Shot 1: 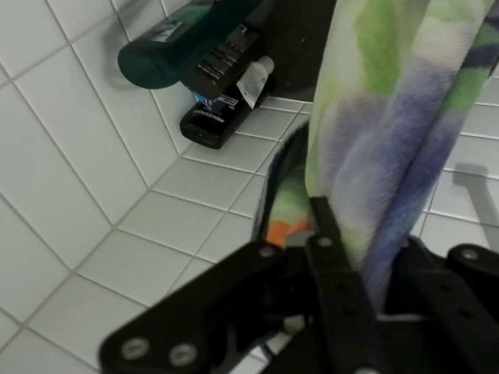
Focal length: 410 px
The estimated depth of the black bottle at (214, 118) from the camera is 0.579 m.
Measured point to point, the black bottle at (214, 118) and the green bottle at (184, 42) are 0.143 m apart.
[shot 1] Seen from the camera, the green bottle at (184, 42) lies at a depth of 0.452 m.
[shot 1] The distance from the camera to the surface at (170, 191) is 0.569 m.
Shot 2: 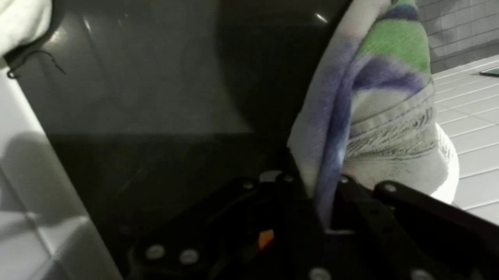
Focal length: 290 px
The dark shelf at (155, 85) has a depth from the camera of 0.164 m.
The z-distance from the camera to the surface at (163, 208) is 0.189 m.
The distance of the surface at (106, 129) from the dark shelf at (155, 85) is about 0.042 m.
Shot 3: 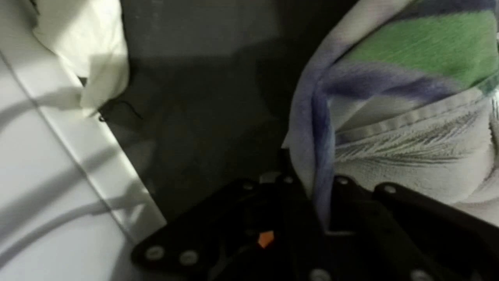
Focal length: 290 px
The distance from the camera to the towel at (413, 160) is 0.145 m.
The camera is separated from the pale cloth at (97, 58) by 0.164 m.
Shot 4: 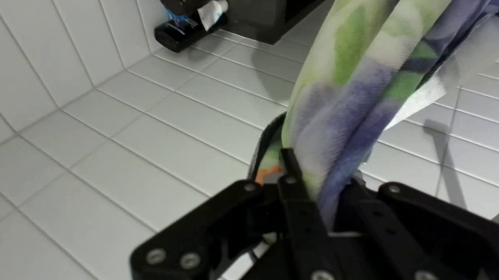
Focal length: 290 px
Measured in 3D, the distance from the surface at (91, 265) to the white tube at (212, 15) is 0.518 m.
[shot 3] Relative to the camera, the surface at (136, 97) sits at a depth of 0.186 m.
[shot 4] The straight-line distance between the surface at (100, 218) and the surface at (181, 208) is 0.102 m.
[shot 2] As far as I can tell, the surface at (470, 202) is 0.450 m from the camera.
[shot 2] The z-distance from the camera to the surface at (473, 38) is 1.014 m.
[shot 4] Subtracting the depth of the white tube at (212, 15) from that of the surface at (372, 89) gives -0.505 m.
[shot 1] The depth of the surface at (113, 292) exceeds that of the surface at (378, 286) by 0.342 m.
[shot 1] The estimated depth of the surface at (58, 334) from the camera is 0.447 m.
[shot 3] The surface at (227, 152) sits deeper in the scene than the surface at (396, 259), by 0.120 m.
